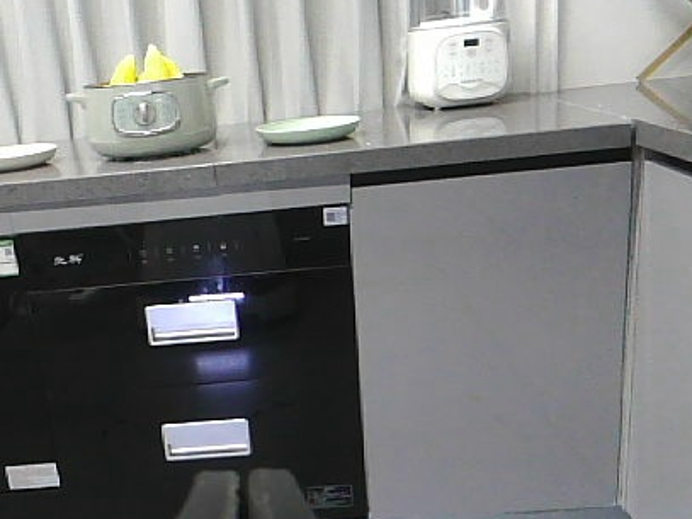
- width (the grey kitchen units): 0.46m
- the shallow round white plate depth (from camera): 1.62m
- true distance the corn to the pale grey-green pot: 0.16m
